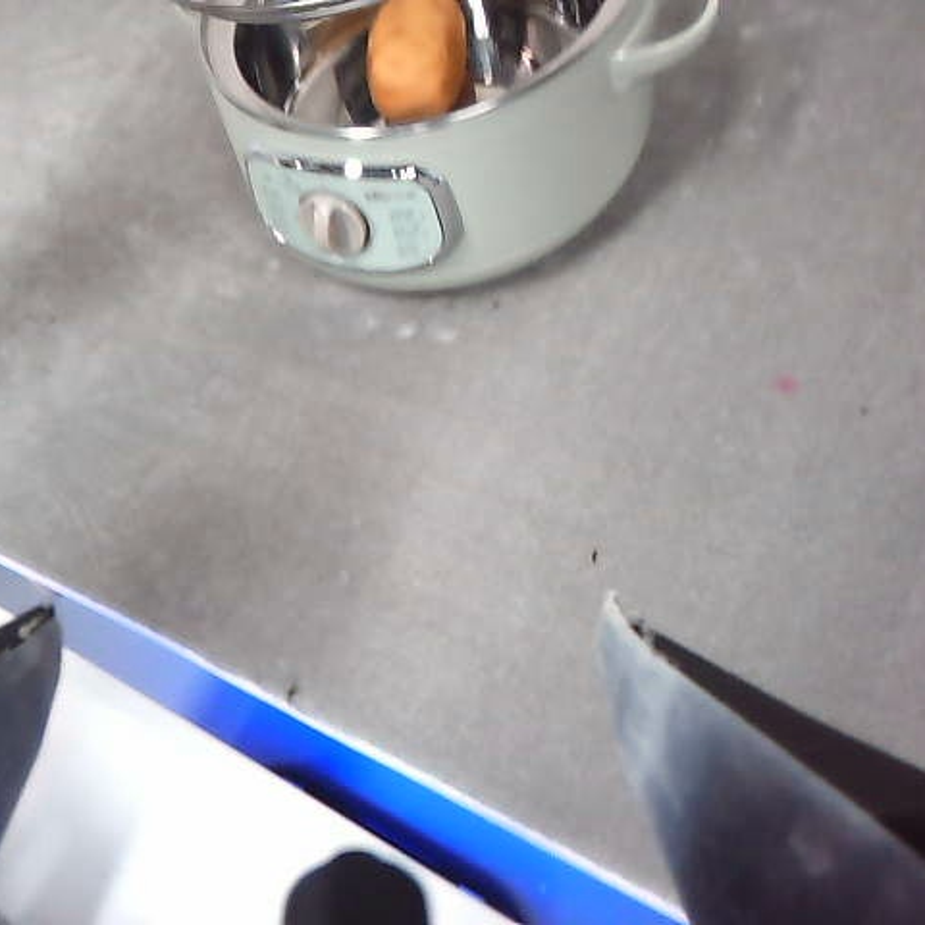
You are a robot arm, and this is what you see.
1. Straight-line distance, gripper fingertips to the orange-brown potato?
The distance separating the orange-brown potato from the fingertips is 43.6 cm.
